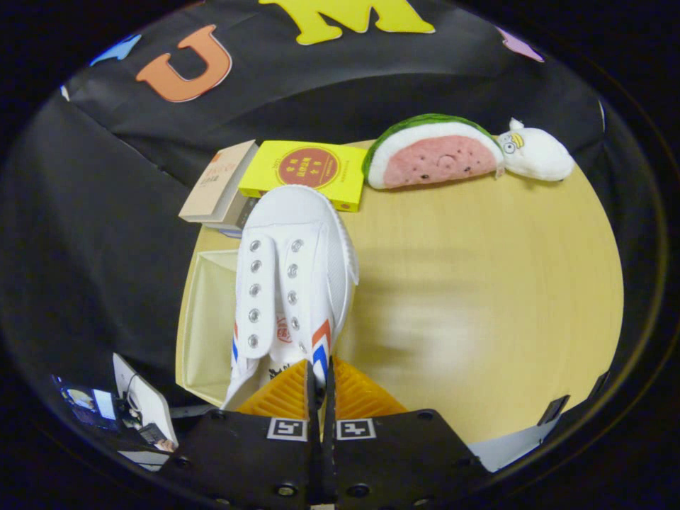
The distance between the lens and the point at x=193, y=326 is 303 millimeters.
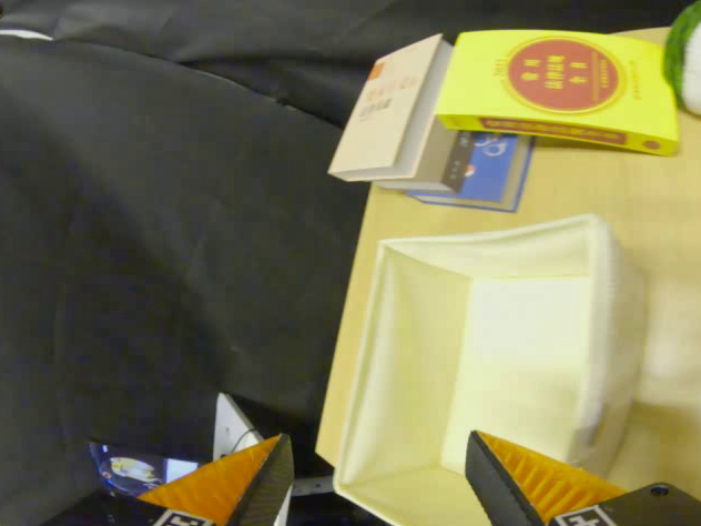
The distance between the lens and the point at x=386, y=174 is 451 millimeters.
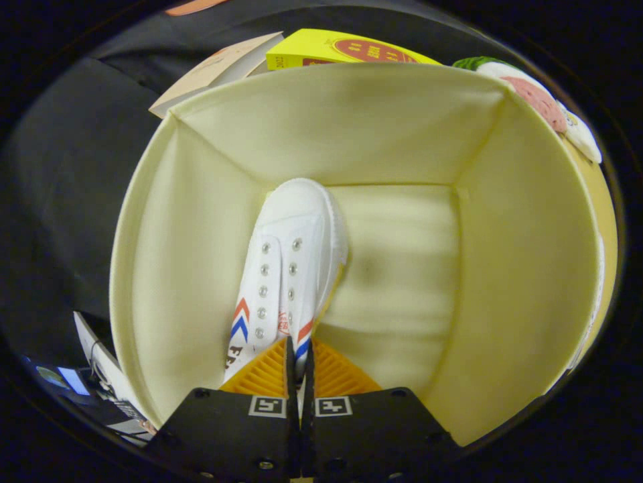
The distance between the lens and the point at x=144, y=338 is 77 millimeters.
